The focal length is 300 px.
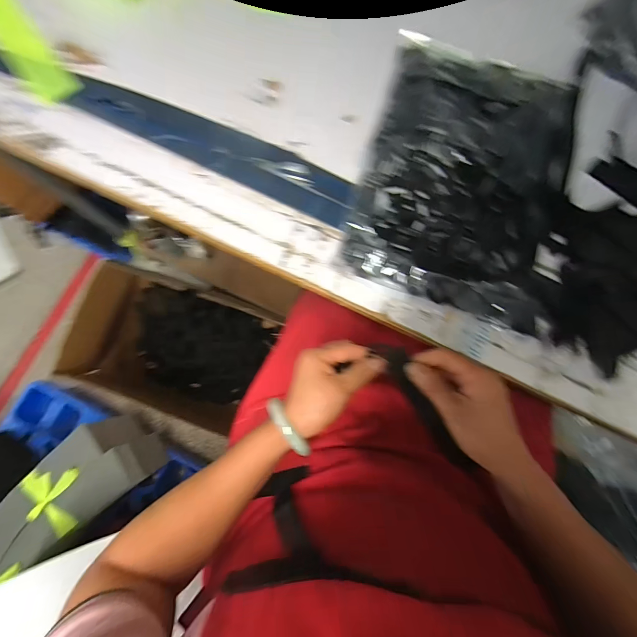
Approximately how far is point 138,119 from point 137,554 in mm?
548

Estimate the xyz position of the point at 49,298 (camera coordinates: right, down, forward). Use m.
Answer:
(-1.059, -0.080, 1.167)

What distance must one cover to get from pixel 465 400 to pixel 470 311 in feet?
0.550

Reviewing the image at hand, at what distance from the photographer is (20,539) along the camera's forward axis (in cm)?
69.3

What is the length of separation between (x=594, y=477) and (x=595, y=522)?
90mm

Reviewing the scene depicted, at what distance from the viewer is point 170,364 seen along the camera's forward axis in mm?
1013

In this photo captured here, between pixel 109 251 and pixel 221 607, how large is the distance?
1112mm

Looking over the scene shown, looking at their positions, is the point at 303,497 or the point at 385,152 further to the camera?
the point at 385,152

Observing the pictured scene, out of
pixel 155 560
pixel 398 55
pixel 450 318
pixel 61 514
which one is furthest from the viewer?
pixel 61 514

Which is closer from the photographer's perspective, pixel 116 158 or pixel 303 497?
pixel 303 497

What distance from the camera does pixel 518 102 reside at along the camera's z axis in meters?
0.406

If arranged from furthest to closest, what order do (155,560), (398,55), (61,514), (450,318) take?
(61,514) → (398,55) → (450,318) → (155,560)

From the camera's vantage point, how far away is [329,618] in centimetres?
17.1

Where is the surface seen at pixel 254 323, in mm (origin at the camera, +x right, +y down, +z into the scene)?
(-205, 15, 957)

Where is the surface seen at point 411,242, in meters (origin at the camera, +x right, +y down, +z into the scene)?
(0.128, -0.105, 0.410)

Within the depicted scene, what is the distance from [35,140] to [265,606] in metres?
0.628

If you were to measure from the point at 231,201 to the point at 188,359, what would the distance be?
28.19 inches

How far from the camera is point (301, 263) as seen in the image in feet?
1.364

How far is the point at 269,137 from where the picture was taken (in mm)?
440

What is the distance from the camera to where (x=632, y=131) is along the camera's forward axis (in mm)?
485

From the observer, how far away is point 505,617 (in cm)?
18.3

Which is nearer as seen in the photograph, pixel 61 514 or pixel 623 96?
pixel 623 96

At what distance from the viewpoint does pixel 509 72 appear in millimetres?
445
